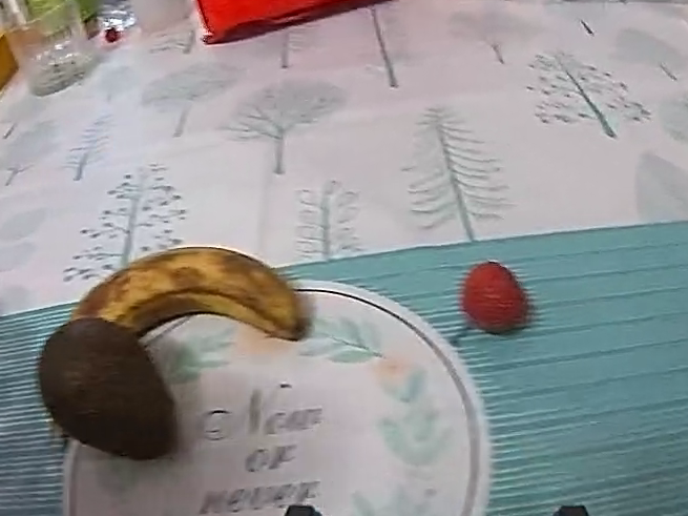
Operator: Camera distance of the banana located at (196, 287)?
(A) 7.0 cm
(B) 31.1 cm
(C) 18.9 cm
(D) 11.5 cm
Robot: B
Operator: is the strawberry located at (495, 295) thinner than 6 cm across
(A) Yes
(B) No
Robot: A
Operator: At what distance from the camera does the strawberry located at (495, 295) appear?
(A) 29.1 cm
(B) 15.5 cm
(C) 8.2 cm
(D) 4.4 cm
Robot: A
